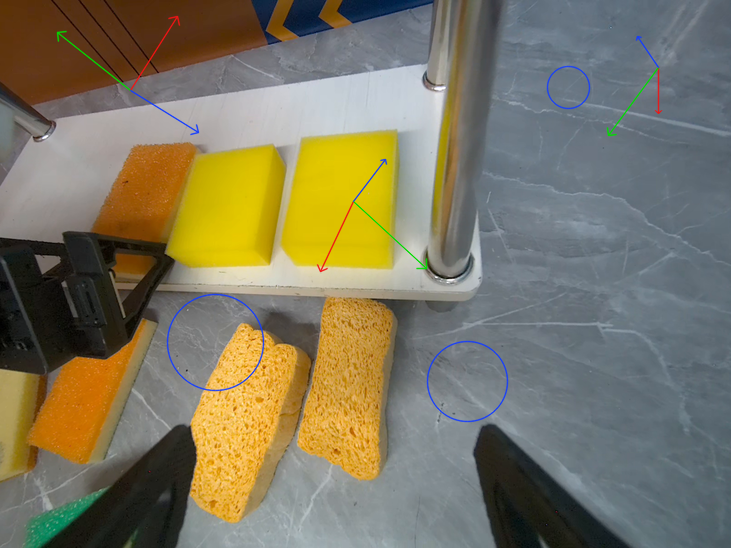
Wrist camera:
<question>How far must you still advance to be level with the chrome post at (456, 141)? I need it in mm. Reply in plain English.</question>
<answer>43 millimeters from the fingertips.</answer>
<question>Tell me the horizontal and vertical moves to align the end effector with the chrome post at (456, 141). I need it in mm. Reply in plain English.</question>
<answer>Correction is 40 millimeters to the right and 76 millimeters up.</answer>
